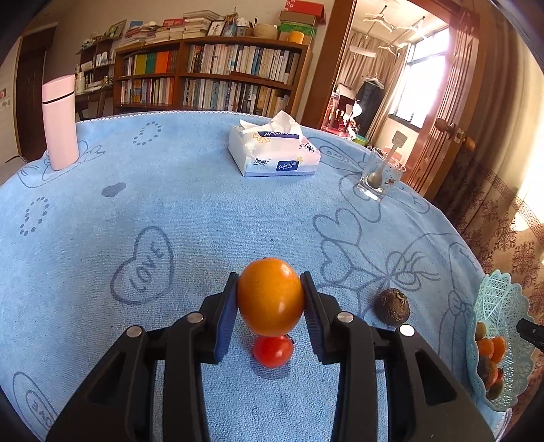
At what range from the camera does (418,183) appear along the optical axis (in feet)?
2.59

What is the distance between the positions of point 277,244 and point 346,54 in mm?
5234

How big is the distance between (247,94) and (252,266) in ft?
4.18

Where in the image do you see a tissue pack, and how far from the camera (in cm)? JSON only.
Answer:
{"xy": [274, 153], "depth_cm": 27.5}

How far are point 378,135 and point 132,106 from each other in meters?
4.33

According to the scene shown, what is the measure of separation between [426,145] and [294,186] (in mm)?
1175

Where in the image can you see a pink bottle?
[60,124]

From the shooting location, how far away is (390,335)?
2.70 inches

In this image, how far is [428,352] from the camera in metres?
0.05

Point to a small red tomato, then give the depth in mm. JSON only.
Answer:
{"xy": [273, 351], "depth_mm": 115}

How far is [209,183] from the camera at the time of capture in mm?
252

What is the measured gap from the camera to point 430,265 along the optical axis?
9.30 inches

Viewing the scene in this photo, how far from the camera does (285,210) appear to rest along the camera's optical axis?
244 mm

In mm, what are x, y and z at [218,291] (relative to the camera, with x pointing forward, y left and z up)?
(157, 40, -54)

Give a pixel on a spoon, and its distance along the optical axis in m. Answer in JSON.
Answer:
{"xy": [378, 177], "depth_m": 0.315}

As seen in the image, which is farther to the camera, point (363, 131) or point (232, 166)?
point (363, 131)

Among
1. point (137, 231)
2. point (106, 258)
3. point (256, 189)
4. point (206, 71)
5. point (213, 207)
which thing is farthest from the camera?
point (206, 71)

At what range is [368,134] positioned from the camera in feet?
12.64

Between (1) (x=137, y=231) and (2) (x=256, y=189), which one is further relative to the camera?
(2) (x=256, y=189)

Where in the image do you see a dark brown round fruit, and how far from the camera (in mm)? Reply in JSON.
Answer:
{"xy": [393, 306], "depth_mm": 157}

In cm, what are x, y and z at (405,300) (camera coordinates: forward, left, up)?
(16.1, -13.1, -7.4)

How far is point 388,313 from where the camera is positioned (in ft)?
0.51
